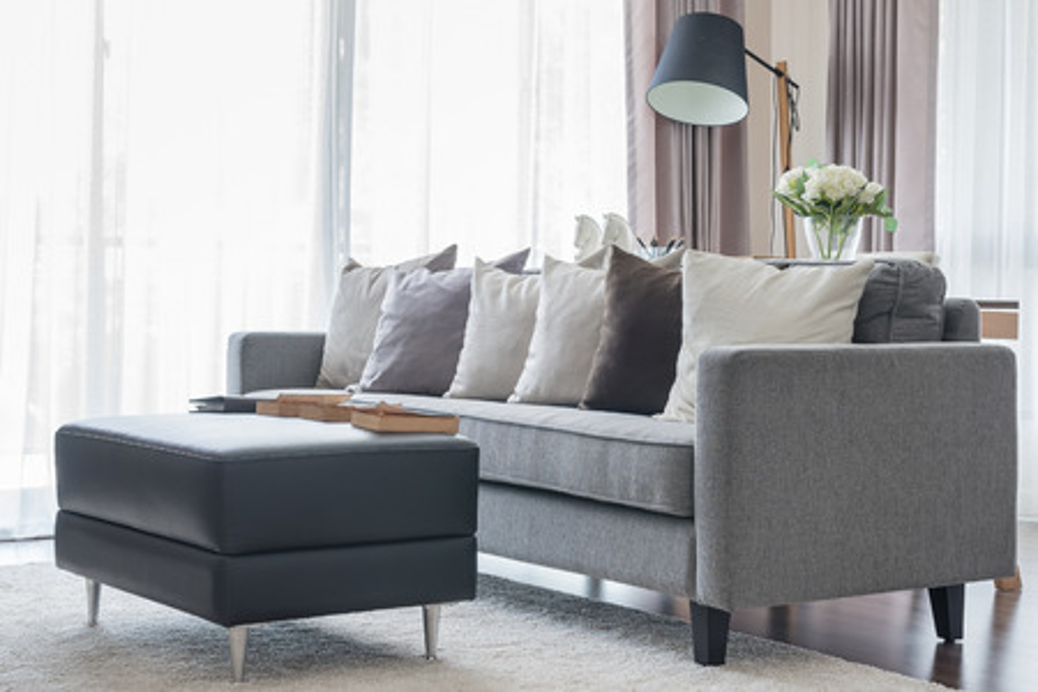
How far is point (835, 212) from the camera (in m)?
4.559
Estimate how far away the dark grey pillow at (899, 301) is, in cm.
337.3
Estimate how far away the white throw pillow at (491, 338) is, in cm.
418.0
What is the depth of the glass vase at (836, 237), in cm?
462.9
